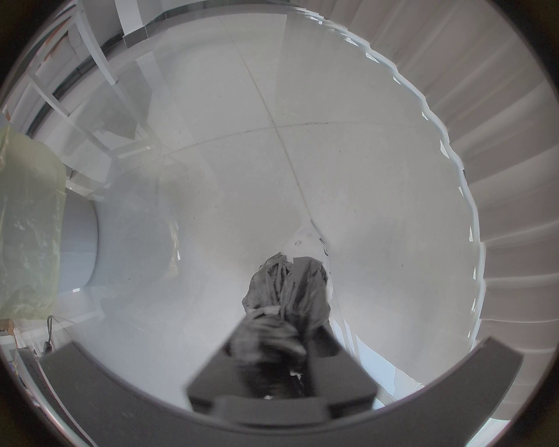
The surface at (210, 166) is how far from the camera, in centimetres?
16.3 cm
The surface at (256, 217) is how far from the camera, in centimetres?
16.4 cm
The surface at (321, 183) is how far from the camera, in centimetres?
17.7 cm
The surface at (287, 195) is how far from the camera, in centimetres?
17.1 cm
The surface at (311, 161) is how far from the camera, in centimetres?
17.9 cm
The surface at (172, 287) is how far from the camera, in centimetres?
14.7 cm
